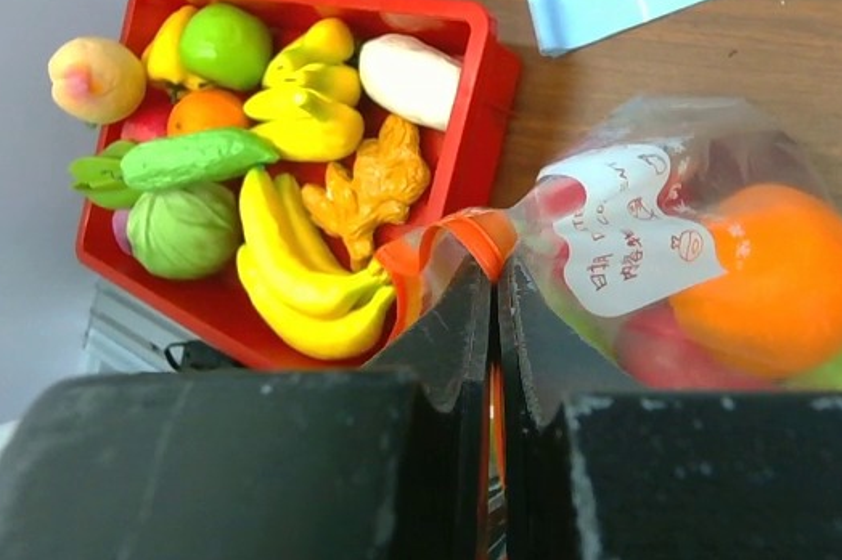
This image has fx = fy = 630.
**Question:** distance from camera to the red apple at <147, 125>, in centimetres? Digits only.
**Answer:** 59.5

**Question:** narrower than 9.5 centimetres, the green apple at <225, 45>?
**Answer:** Yes.

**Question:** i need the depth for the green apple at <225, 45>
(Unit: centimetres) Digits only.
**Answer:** 55.1

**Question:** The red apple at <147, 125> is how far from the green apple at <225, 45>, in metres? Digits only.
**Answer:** 0.124

